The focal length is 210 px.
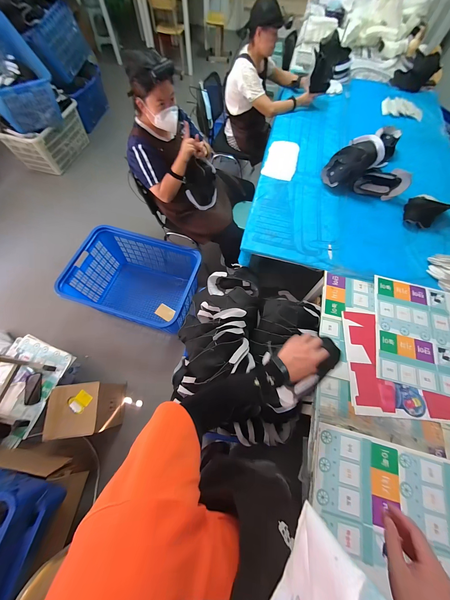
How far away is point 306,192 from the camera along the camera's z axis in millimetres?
1230

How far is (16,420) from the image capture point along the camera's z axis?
1.148m

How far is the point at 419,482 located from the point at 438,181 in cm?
180.1

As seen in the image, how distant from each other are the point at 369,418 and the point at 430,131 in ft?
6.836

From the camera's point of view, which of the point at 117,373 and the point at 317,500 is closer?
the point at 317,500

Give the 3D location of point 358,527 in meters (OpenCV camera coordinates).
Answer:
(0.404, 0.689, 0.636)

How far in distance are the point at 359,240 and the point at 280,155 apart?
74.8cm

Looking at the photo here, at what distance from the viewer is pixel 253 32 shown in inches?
53.67

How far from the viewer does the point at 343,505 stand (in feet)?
2.145

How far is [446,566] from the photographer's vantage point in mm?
607

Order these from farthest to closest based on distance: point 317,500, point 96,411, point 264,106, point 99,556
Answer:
point 264,106
point 96,411
point 317,500
point 99,556

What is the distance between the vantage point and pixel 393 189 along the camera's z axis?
1.167 meters

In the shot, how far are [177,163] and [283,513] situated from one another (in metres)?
1.460

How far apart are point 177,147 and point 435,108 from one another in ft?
6.720

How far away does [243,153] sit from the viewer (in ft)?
6.277

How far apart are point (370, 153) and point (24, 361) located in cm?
220.4

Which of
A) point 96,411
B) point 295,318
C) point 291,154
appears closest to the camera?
point 295,318

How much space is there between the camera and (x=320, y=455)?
2.312 ft

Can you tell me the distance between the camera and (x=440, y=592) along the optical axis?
297mm

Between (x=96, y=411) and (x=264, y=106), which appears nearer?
(x=96, y=411)

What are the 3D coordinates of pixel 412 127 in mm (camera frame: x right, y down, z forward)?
(1400, -1284, 1572)

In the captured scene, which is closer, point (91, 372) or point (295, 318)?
point (295, 318)

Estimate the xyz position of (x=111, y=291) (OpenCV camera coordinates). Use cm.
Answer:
(-93.4, -7.3, 173.6)
